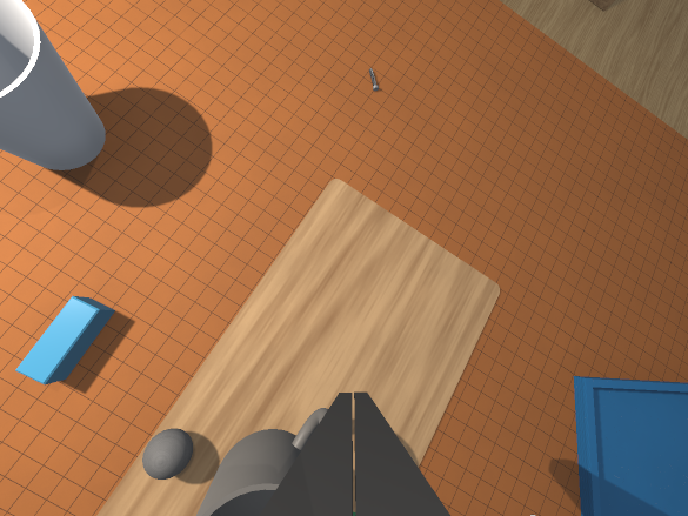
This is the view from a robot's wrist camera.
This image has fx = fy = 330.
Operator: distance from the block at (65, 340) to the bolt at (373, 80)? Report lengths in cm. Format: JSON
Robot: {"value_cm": 34.7}
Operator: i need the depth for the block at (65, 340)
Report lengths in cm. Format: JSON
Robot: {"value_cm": 24.1}
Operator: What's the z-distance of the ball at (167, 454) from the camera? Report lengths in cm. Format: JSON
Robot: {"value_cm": 23.2}
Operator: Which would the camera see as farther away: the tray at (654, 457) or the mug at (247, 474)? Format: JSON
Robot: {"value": "tray"}
